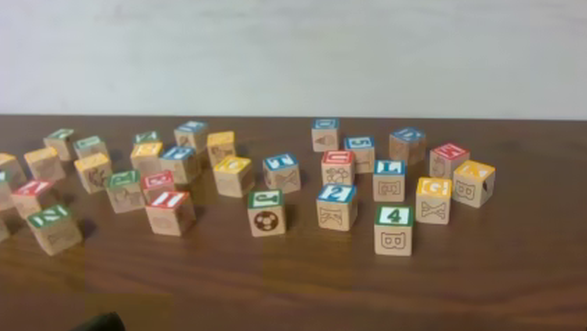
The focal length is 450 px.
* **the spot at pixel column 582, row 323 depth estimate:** 28.0 centimeters
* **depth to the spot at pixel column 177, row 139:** 57.5 centimeters
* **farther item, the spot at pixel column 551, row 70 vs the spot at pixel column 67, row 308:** the spot at pixel column 551, row 70
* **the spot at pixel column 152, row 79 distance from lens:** 68.3 centimeters
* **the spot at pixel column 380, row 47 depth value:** 57.7 centimeters
